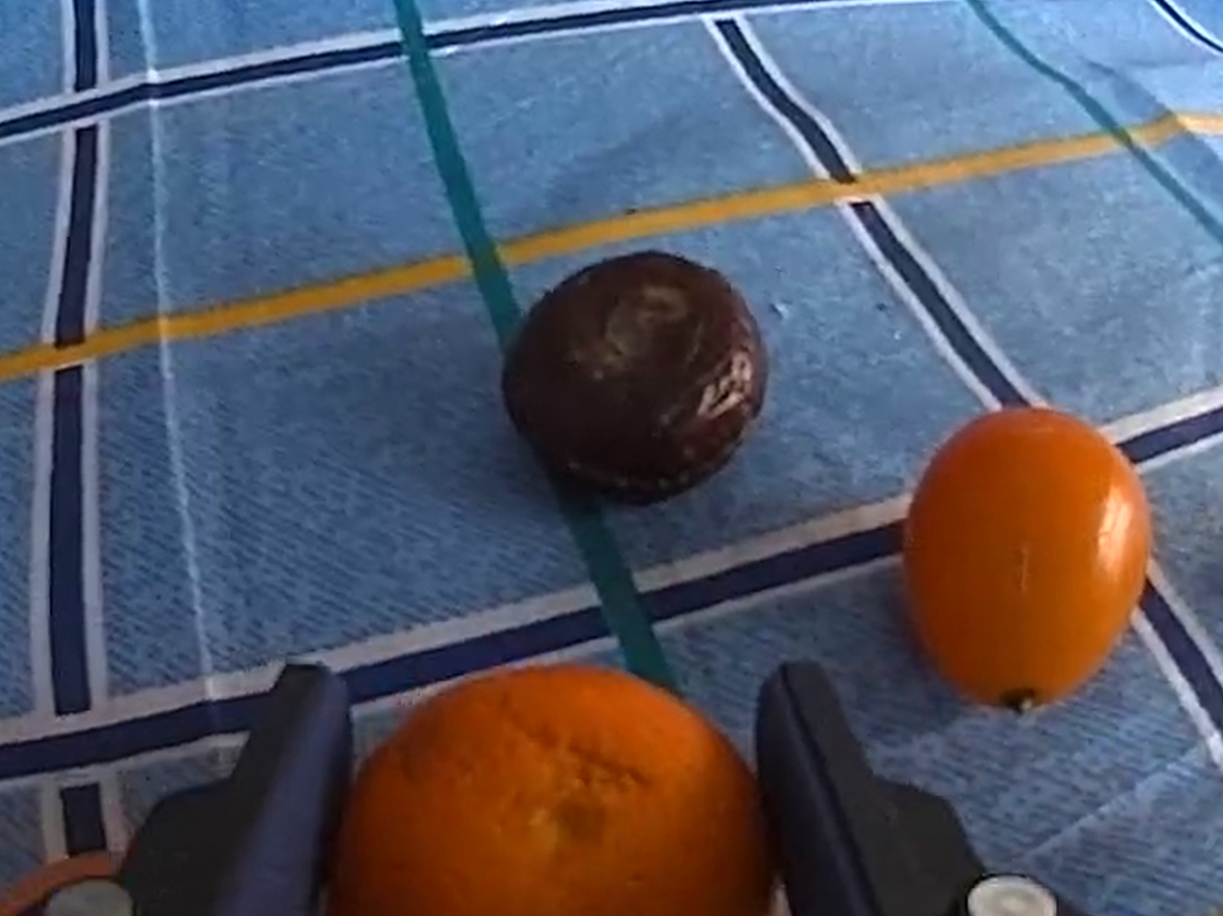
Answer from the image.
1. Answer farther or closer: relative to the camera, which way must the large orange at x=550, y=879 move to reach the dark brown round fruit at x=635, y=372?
Farther
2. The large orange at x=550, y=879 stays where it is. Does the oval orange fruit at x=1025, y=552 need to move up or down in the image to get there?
Down
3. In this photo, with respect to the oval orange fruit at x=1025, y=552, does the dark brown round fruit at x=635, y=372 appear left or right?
Left
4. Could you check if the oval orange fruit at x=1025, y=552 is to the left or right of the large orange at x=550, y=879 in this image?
Right
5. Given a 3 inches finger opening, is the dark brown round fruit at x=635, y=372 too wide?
No
